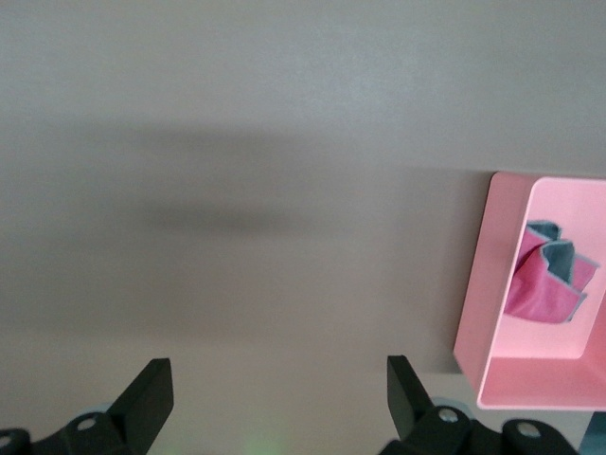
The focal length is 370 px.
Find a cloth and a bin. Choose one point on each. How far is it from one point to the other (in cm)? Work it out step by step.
Cloth: at (544, 283), depth: about 52.7 cm
Bin: at (478, 313), depth: about 51.3 cm
Gap across the image: about 11.1 cm
Depth gap = 52.7 - 51.3 = 1.4 cm
Straight-line distance = sqrt(gap across the image^2 + depth gap^2) = sqrt(11.1^2 + 1.4^2) = 11.2 cm
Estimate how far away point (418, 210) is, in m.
0.514
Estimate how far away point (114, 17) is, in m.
0.423
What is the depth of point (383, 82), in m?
0.460
